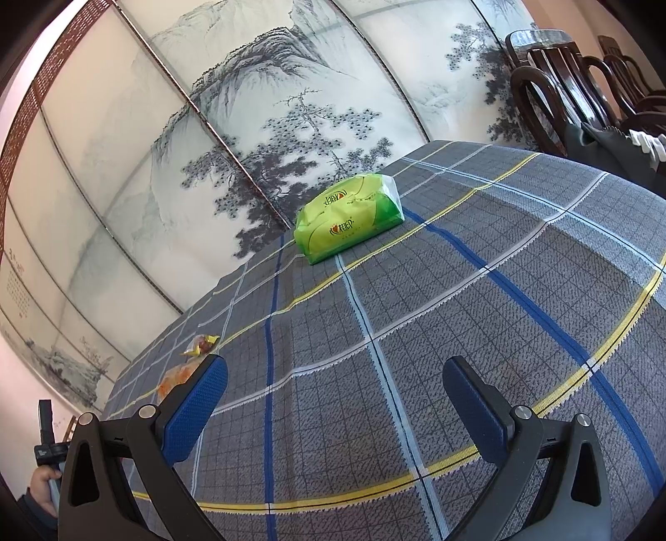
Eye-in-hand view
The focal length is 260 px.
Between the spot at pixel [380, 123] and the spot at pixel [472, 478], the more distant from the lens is the spot at pixel [380, 123].
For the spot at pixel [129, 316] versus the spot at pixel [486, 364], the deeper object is the spot at pixel [129, 316].
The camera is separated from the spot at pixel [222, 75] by 0.450 metres.
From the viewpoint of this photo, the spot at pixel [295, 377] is 0.195 metres away.
